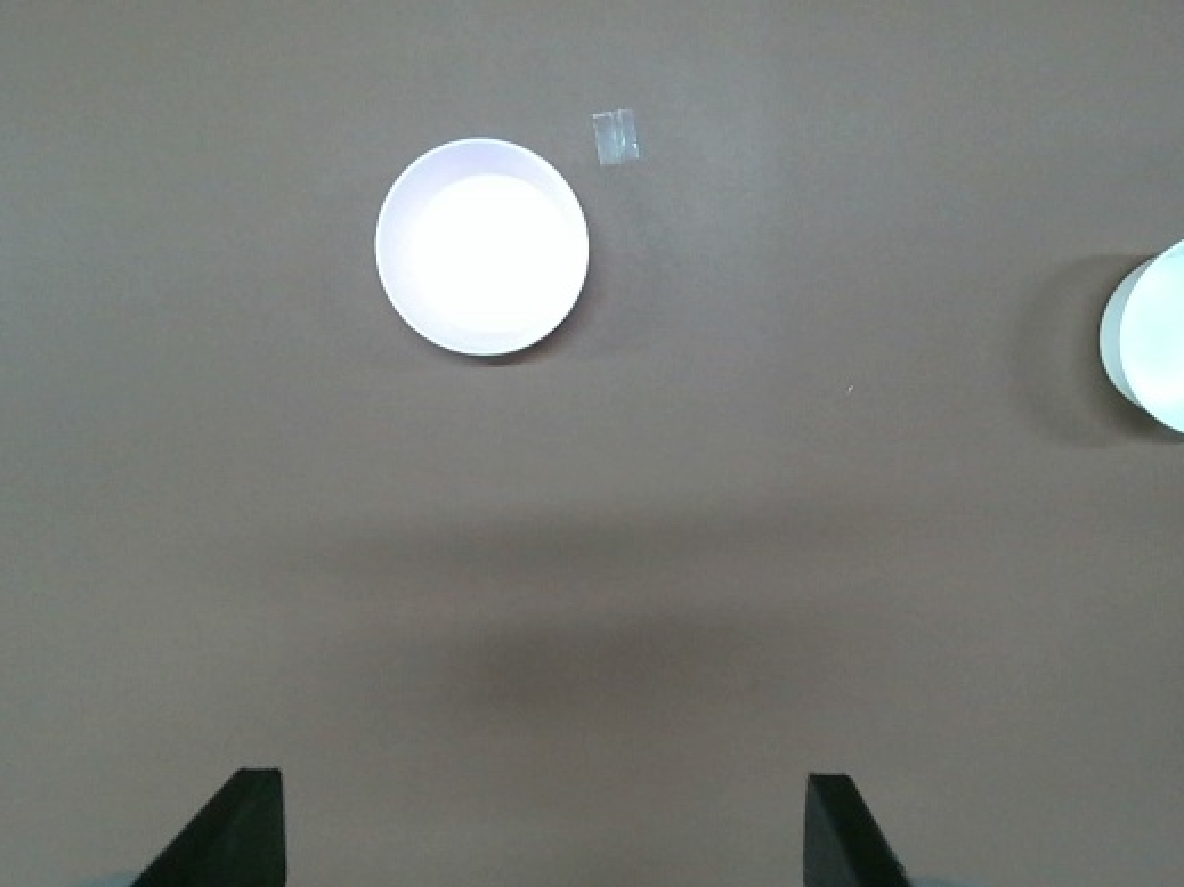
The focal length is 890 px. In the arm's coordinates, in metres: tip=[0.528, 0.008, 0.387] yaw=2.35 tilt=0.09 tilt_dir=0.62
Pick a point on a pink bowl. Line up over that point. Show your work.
Pink bowl: at (482, 247)
Where the gripper would land: (597, 446)
Offset right in the picture ≈ -0.067 m
Offset up in the picture ≈ 0.122 m
Picture right, in the arm's axes = (cos(yaw), sin(yaw)) = (cos(2.35), sin(2.35)) = (-0.703, 0.711)
Picture up, in the arm's axes = (-sin(yaw), cos(yaw)) = (-0.711, -0.703)
Move = offset right × picture right + offset up × picture up = -0.067 × (-0.703, 0.711) + 0.122 × (-0.711, -0.703) = (-0.040, -0.133) m
Target = tip + move = (0.528, 0.008) + (-0.040, -0.133) = (0.488, -0.125) m
Distance to move = √((-0.040)² + (-0.133)²) = 0.139 m
Lined up before moving (within 0.02 m)? 0.139 ≥ 0.02, so no
